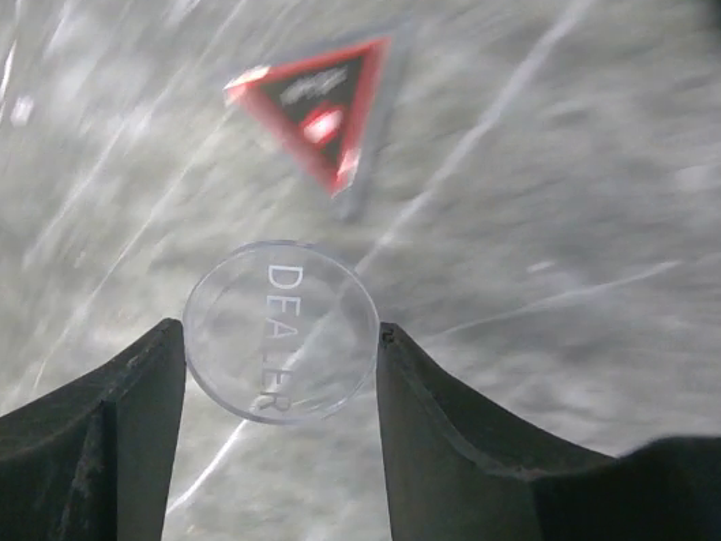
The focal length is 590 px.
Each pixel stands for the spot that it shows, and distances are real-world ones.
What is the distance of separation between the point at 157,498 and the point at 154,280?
12.6 cm

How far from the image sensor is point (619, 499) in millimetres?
40

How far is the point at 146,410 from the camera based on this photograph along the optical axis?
0.100 meters

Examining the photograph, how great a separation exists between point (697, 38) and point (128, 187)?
0.206 metres

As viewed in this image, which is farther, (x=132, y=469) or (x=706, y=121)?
(x=706, y=121)

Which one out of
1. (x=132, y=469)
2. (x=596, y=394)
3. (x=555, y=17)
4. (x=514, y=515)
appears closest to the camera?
(x=514, y=515)

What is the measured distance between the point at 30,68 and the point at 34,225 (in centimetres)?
5.9

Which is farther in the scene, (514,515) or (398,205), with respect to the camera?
(398,205)

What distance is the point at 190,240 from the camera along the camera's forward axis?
220 mm

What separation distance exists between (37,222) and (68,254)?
17 mm

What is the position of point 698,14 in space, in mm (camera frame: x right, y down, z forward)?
(112, -86, 206)

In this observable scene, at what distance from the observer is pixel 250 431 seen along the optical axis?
23.1cm

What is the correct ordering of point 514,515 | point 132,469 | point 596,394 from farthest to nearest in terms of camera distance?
point 596,394 → point 132,469 → point 514,515

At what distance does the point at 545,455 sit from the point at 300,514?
188mm

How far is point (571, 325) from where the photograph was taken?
223mm

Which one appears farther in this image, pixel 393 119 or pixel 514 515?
pixel 393 119

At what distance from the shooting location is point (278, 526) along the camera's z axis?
0.780 ft

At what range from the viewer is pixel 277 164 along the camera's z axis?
0.215 meters

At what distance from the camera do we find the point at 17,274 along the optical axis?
22.2 centimetres

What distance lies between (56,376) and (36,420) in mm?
169

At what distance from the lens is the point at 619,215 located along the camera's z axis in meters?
0.217

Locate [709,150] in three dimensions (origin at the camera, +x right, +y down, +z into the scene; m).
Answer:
(0.119, -0.041, 0.213)

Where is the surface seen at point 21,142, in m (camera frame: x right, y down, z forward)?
(-0.131, -0.049, 0.214)
